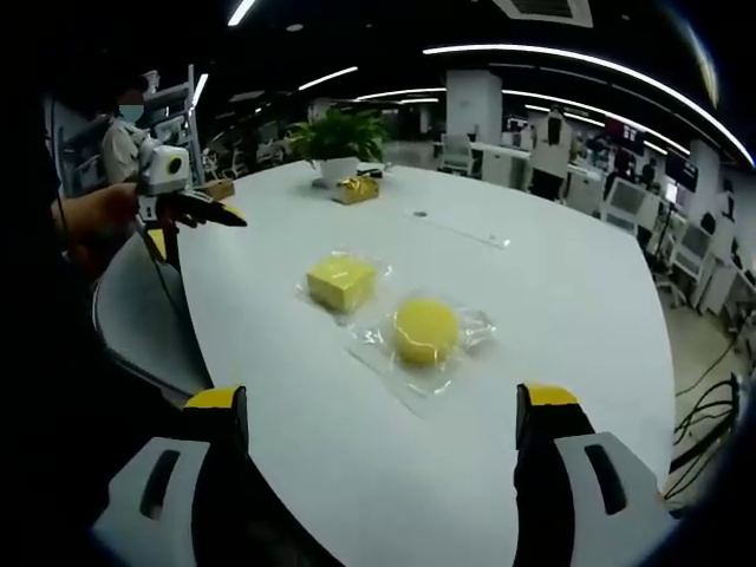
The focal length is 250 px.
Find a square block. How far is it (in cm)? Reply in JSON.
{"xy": [340, 282], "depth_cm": 35.5}
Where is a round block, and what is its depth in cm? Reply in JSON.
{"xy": [424, 330], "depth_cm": 27.8}
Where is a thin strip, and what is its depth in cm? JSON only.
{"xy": [464, 233], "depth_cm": 57.5}
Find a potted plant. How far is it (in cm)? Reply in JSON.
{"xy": [339, 144], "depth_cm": 82.3}
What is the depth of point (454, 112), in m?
4.565
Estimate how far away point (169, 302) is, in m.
0.355
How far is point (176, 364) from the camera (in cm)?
23.8
